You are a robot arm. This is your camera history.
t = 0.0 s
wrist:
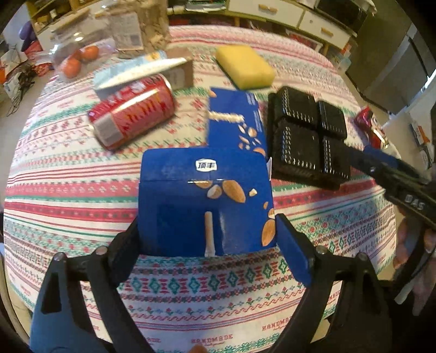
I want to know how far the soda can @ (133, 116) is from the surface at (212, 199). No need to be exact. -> 10 centimeters
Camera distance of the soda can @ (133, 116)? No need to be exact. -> 13 centimeters
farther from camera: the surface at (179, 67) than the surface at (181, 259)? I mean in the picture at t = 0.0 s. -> yes
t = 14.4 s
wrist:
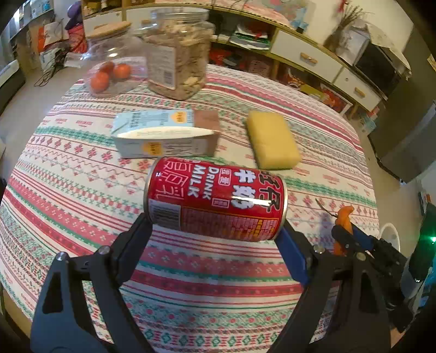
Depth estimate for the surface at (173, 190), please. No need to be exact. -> 9 centimeters
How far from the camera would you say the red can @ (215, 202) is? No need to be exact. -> 9 centimeters
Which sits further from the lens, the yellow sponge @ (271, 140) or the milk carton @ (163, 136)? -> the yellow sponge
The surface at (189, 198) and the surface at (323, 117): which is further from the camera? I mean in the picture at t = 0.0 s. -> the surface at (323, 117)
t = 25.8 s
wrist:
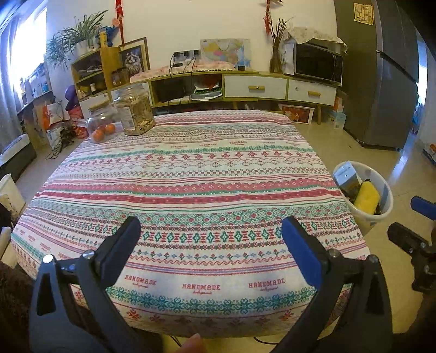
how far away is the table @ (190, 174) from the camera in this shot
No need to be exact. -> 30 centimeters
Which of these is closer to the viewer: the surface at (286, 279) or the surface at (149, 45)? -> the surface at (286, 279)
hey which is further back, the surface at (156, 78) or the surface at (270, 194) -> the surface at (156, 78)
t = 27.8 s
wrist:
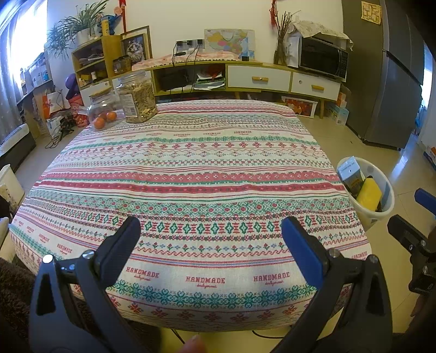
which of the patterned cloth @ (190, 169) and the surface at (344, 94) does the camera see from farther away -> the surface at (344, 94)
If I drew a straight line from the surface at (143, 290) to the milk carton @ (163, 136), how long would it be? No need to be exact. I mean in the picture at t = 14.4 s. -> 16 centimeters
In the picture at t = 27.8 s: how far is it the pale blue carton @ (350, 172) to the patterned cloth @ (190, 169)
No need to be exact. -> 31 centimeters
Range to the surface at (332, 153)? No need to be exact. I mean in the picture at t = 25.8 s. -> 91 centimeters
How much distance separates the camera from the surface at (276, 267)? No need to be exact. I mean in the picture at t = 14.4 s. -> 17 centimeters
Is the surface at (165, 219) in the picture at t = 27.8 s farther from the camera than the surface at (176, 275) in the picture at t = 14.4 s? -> yes
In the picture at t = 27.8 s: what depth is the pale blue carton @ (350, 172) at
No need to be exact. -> 26 centimeters
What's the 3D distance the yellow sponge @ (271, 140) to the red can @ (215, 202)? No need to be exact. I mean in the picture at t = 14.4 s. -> 15 centimeters
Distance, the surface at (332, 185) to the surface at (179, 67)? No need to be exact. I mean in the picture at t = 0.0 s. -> 23 centimeters
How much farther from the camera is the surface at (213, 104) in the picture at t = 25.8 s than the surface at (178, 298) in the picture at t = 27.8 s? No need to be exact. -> 108 centimeters
